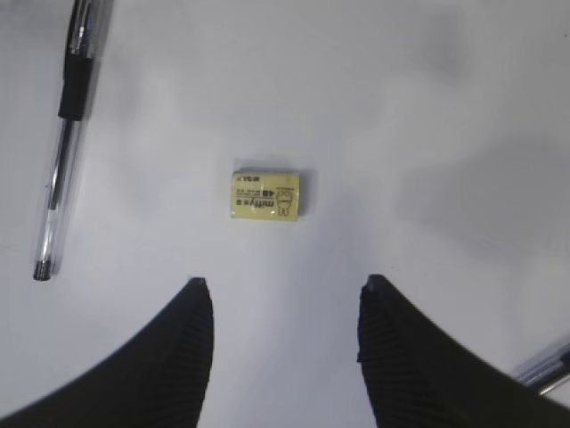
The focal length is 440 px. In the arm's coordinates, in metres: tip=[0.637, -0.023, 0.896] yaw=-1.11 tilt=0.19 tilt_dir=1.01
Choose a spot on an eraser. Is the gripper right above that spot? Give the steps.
Eraser: at (265, 195)
Where the gripper would land: (297, 204)
Offset right in the picture ≈ -0.015 m
Offset up in the picture ≈ 0.004 m
Picture right, in the arm's axes = (cos(yaw), sin(yaw)) = (cos(-1.11), sin(-1.11)) = (0.445, -0.896)
Picture up, in the arm's axes = (-sin(yaw), cos(yaw)) = (0.896, 0.445)
Move = offset right × picture right + offset up × picture up = -0.015 × (0.445, -0.896) + 0.004 × (0.896, 0.445) = (-0.003, 0.015) m
Goal = tip + move = (0.637, -0.023) + (-0.003, 0.015) = (0.634, -0.008) m
Distance to move = √((-0.003)² + 0.015²) = 0.015 m
Lined up (within 0.02 m)? 0.015 < 0.02, so yes
